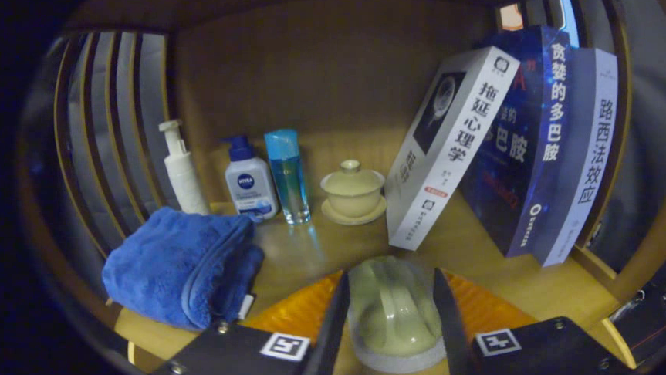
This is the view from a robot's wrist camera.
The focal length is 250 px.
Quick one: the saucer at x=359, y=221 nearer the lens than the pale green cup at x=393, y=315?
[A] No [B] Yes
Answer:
A
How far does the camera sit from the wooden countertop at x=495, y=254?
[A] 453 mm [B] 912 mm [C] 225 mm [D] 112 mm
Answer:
C
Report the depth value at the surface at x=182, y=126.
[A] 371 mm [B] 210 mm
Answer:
A
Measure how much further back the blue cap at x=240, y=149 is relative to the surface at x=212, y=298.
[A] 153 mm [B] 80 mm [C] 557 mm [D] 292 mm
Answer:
A
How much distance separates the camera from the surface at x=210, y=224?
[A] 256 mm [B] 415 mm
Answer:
A
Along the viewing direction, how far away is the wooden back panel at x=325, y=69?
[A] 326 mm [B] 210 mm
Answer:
A
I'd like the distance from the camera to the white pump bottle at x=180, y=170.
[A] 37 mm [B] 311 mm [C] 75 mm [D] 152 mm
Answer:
B
